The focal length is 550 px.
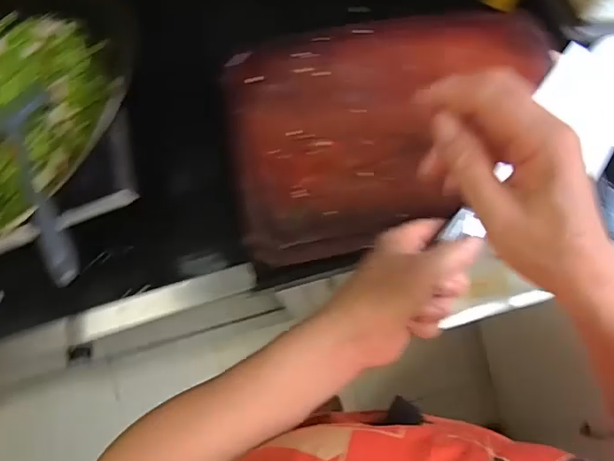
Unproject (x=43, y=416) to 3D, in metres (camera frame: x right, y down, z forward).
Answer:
(-0.652, 0.424, 1.156)

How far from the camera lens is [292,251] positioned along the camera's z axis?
56.1 cm

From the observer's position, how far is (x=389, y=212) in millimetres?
555

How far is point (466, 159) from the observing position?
0.254m

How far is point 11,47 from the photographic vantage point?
55.6cm

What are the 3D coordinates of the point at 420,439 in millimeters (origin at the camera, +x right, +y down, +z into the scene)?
(72, 134, 328)

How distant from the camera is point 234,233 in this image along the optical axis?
576 millimetres

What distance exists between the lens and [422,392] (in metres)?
1.199

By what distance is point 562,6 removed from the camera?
1.890 ft

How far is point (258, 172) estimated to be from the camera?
588 millimetres

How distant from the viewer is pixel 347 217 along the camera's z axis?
21.92 inches
